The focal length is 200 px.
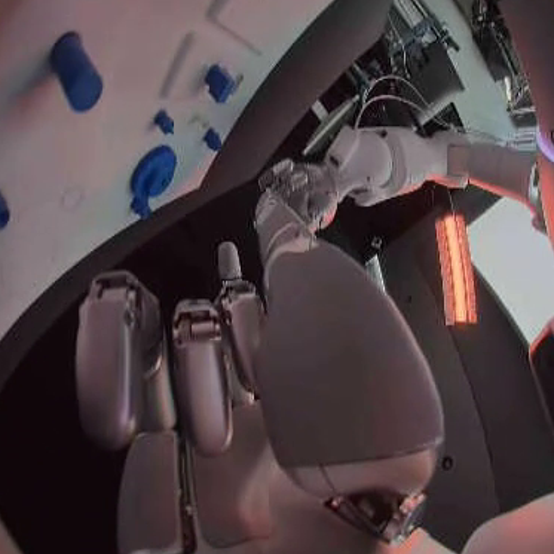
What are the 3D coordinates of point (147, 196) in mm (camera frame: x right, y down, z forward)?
(-156, -77, 206)

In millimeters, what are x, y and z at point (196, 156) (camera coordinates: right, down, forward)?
(-126, -150, 277)

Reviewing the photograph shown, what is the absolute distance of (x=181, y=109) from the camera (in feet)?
0.55

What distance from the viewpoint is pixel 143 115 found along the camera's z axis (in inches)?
5.17

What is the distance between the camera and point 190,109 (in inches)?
7.09

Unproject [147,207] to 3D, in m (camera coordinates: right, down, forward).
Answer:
(-0.166, -0.072, 0.220)

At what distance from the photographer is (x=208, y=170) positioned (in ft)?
1.18

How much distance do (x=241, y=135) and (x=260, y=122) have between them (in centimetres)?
5.7

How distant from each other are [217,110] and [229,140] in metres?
0.11

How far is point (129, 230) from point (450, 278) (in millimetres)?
948

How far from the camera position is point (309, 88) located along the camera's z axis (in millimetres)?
407

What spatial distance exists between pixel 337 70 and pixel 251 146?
0.969 ft

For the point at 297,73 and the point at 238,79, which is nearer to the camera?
the point at 238,79

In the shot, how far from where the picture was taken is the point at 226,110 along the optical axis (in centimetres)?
24.1

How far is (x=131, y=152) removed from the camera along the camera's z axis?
0.15 m

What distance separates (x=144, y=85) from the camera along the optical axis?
0.359 feet

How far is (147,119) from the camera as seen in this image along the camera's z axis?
0.14 metres

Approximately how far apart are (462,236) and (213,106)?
86.9 centimetres
